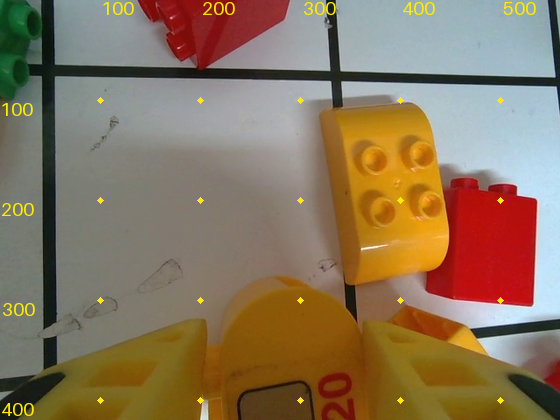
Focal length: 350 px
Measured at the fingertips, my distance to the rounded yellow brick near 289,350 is 0.005 meters.
